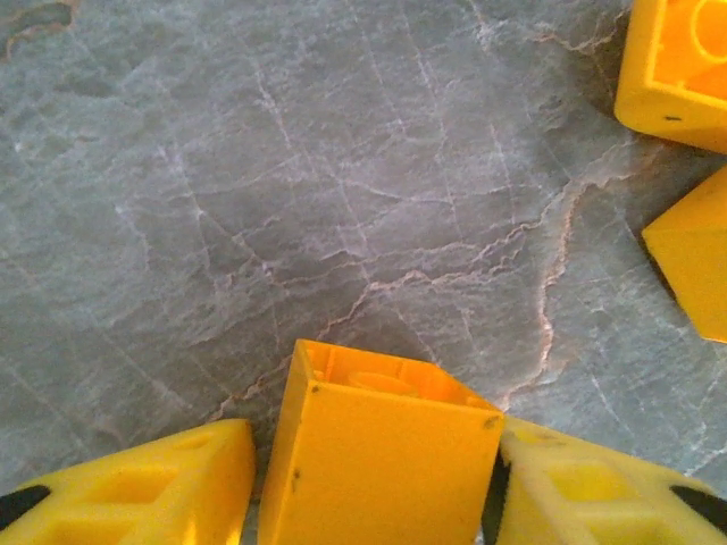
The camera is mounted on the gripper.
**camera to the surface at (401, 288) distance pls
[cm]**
9.8 centimetres

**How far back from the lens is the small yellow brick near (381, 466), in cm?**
6.7 centimetres

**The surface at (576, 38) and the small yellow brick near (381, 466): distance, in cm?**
10.3 centimetres

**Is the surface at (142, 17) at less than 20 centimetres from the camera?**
yes

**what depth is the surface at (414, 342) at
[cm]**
9.9 centimetres

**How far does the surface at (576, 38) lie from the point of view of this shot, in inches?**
4.1 inches

